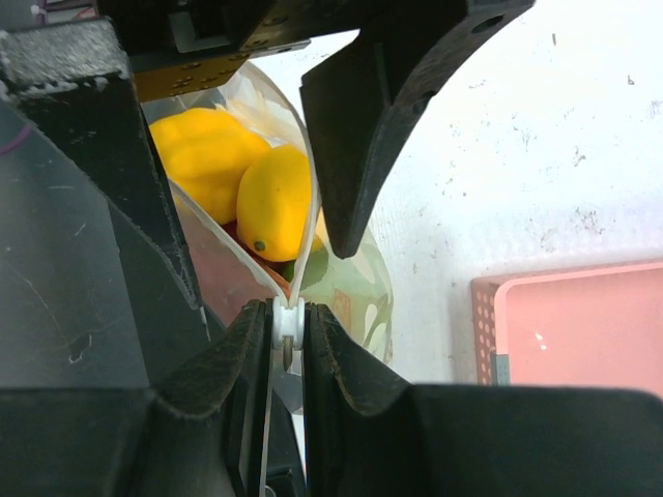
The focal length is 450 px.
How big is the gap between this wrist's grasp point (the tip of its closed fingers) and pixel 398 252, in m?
0.335

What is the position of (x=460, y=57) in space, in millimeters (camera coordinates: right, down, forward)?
(34, -51, 121)

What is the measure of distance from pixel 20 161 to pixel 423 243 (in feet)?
1.369

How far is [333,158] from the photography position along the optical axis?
17.1cm

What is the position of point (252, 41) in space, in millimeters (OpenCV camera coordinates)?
(-21, -54, 116)

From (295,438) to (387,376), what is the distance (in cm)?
41.8

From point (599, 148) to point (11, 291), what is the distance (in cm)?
62.6

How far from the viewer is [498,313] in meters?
0.400

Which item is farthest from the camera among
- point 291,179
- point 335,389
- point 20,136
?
point 20,136

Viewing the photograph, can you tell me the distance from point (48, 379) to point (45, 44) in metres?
0.474

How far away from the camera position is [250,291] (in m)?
0.168

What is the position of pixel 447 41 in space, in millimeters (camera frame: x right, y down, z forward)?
(27, -49, 109)

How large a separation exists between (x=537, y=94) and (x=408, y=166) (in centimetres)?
15.4

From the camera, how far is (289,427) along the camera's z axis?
18.17 inches

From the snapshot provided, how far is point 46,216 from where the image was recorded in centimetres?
42.9

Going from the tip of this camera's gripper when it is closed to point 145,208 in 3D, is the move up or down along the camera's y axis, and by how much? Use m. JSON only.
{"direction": "up", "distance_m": 0.029}

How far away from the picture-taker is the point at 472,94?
1.549 feet

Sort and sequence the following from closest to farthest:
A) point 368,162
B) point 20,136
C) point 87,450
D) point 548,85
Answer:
point 87,450, point 368,162, point 20,136, point 548,85

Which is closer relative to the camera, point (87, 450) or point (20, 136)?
point (87, 450)

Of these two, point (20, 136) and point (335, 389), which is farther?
point (20, 136)

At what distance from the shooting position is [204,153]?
260 mm

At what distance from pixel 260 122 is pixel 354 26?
6.05 inches

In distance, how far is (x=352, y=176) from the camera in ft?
0.521

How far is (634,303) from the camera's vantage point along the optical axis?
501mm

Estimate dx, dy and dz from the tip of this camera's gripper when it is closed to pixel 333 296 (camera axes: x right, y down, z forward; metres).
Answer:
(0.015, 0.004, 0.060)

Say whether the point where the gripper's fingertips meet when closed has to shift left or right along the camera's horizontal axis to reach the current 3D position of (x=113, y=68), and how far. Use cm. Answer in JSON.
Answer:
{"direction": "left", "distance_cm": 2.2}

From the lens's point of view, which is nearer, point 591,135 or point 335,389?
point 335,389
